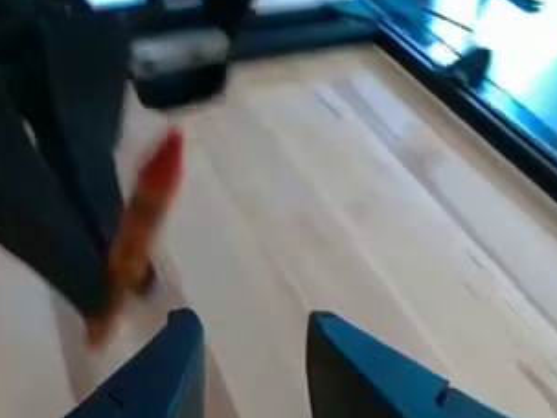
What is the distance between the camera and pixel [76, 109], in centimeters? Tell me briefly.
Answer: Pixel [76, 109] sits 15.6 centimeters from the camera.
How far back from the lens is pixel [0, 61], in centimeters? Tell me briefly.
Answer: Pixel [0, 61] appears at a camera distance of 16.3 centimeters.
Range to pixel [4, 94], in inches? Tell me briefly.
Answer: Pixel [4, 94] has a depth from the camera of 5.8 inches.
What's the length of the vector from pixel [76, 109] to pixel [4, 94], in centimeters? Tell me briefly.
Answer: The direct distance between pixel [76, 109] and pixel [4, 94] works out to 1.8 centimeters.
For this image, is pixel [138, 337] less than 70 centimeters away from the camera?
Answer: Yes
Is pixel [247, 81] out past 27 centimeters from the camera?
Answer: Yes
